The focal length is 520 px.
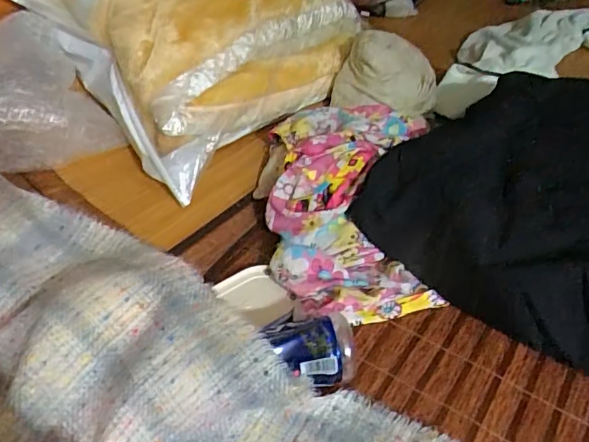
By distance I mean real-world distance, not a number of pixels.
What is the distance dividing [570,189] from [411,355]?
0.806ft

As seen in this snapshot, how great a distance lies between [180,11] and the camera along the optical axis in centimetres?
65.5

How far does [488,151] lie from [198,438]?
17.83 inches

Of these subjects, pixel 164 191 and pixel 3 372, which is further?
pixel 164 191

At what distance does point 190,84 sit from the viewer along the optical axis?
0.638 meters

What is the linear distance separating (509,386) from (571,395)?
58 millimetres

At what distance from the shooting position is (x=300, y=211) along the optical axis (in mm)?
637

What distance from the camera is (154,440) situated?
18.04 inches

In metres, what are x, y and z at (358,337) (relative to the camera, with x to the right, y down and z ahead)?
(0.070, 0.127, 0.566)

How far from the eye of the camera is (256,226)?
678 mm

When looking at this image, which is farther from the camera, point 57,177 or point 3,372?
point 57,177

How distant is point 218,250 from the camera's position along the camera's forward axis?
0.648 meters

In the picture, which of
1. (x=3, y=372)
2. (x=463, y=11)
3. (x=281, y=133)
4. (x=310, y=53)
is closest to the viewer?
(x=3, y=372)

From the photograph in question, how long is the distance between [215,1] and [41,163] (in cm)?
30.6

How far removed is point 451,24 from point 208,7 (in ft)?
2.286

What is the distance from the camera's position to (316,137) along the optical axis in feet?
2.138

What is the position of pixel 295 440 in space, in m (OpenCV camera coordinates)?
(0.001, 0.205, 0.482)

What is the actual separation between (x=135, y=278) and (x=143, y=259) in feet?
0.108

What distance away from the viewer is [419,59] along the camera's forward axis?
777 mm

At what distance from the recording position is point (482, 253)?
564 mm

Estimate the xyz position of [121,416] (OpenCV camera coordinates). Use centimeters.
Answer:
(-14.6, 16.6, 43.9)

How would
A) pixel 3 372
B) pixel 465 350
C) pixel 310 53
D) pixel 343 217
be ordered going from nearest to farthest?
pixel 3 372
pixel 465 350
pixel 343 217
pixel 310 53

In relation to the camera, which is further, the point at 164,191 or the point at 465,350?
the point at 164,191
